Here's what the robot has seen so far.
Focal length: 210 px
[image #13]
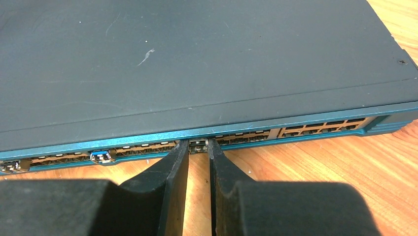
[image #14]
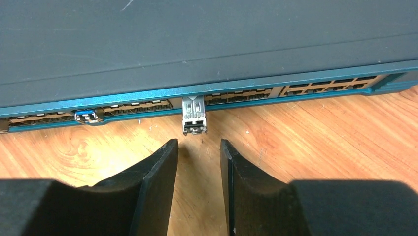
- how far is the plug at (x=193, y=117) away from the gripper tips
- about 1.2in
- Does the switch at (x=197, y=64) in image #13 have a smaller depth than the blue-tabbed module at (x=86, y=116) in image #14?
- nope
